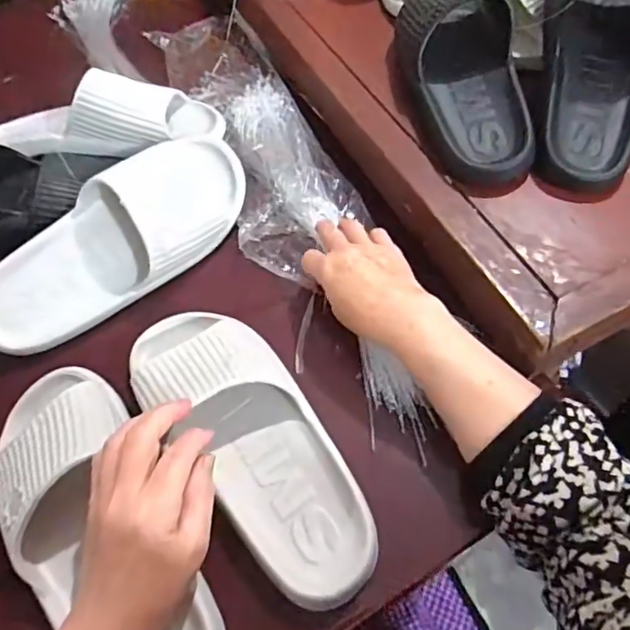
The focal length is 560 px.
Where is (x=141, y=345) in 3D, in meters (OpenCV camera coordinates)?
(-0.152, 0.025, 0.507)

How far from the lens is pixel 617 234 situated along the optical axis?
46.0 centimetres

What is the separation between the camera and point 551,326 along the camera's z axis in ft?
1.378

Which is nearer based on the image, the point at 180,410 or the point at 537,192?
the point at 180,410

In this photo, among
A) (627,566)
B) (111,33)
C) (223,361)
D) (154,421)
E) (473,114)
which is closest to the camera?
(627,566)

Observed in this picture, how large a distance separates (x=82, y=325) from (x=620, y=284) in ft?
1.532

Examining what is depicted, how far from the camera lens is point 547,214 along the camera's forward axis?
47.4cm

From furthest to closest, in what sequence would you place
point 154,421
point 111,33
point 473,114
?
point 111,33 → point 473,114 → point 154,421

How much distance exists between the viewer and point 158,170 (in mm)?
529

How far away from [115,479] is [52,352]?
0.706 feet

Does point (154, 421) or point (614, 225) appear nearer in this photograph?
point (154, 421)

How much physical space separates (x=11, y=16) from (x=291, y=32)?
576mm

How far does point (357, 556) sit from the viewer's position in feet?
1.318

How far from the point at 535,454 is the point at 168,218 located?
0.369 meters

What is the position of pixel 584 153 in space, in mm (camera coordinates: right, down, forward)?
(241, -145, 475)

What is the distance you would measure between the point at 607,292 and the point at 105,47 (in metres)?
0.711

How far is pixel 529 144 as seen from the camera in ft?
1.554

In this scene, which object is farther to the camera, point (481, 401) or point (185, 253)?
point (185, 253)

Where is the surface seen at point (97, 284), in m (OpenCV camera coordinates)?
(-0.204, -0.030, 0.539)

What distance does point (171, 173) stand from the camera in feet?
1.766

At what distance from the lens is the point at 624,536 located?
328mm

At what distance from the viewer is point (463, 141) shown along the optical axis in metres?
0.492

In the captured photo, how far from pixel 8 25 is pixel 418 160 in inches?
32.09
